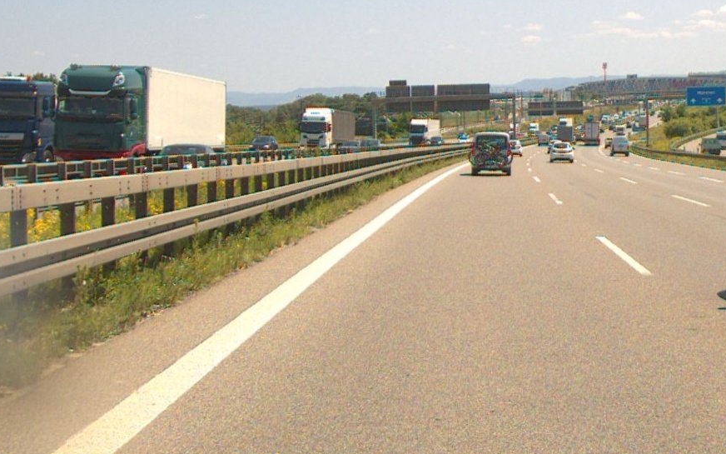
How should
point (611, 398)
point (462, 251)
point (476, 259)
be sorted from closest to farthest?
point (611, 398) → point (476, 259) → point (462, 251)

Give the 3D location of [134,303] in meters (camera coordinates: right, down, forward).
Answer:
(-1.89, 0.60, 11.48)

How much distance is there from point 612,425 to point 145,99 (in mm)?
42652

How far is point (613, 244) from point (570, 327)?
9.20 m

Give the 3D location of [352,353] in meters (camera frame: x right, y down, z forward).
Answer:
(-0.07, 0.87, 9.87)

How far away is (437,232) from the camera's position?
22.5 m

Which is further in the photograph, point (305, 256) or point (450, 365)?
point (305, 256)

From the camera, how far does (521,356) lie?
31.8 ft

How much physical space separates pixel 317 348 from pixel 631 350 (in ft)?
7.66

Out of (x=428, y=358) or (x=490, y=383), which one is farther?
(x=428, y=358)

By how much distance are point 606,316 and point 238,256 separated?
5.86 metres

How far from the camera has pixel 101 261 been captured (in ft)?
38.7

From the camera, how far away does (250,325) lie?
445 inches

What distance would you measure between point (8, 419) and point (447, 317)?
190 inches

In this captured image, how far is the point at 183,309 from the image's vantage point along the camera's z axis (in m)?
12.4

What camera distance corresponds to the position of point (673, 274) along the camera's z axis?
612 inches

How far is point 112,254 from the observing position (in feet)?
40.5

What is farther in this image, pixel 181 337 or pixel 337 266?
pixel 337 266

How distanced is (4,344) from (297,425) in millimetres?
2415

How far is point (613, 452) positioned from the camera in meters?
6.65

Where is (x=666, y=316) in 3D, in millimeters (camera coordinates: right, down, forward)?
(2693, 769, 11835)

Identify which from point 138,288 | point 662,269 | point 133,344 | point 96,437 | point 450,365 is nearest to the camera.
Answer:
point 96,437

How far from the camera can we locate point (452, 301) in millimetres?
13050
